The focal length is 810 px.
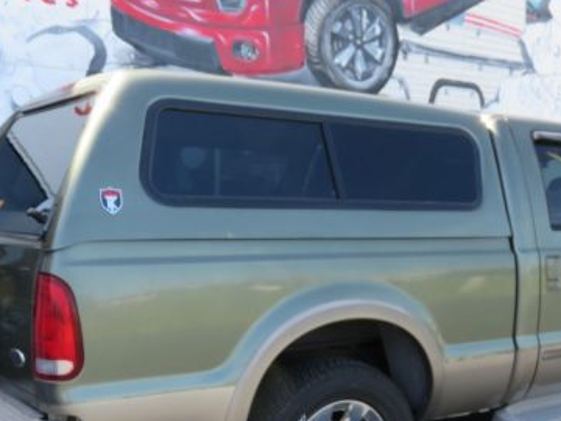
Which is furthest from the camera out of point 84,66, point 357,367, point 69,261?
point 84,66

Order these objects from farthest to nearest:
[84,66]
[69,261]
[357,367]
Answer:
[84,66] > [357,367] > [69,261]

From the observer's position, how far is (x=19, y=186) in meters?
3.47

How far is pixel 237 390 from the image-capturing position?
116 inches

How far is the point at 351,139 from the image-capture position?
3521 mm

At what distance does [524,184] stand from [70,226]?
2.24 metres

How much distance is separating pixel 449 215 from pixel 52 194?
1693 millimetres

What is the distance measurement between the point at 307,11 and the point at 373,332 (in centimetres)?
608

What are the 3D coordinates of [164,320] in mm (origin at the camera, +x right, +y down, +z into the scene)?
(-399, 382, 2843)

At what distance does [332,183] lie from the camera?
11.2 feet

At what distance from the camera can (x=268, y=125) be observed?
3.33 metres

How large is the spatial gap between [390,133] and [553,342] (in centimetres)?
134

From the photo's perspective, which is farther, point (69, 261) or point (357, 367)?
point (357, 367)

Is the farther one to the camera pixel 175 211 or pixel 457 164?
pixel 457 164

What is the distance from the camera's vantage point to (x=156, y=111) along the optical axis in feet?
10.0

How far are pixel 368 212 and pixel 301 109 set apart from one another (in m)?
0.51

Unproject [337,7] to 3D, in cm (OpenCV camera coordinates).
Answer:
(65, -227, 918)

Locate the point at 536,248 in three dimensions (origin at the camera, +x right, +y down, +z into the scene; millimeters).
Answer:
(1249, 185, 3860)

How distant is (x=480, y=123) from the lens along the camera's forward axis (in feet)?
12.9

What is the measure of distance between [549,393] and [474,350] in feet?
2.32

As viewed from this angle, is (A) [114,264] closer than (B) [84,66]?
Yes

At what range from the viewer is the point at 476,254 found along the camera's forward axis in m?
3.64

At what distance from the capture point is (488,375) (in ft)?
12.1
